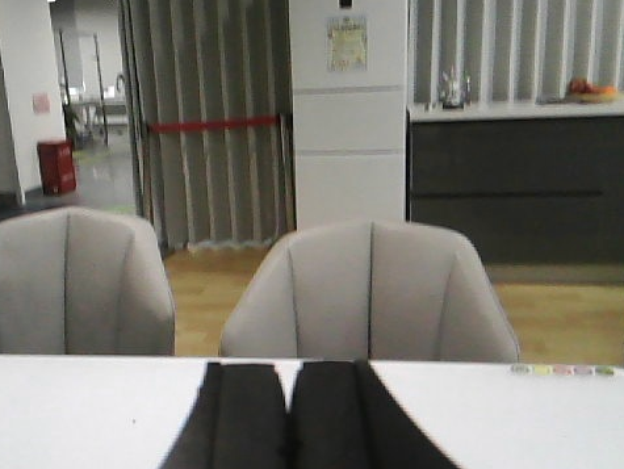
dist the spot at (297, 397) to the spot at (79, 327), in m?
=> approx. 1.290 metres
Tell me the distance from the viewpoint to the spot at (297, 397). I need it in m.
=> approx. 0.106 metres
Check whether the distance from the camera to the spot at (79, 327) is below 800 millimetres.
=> no
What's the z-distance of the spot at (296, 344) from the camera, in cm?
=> approx. 112.9 centimetres
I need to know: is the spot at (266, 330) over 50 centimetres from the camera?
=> yes
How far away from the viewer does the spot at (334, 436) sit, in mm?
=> approx. 96 millimetres
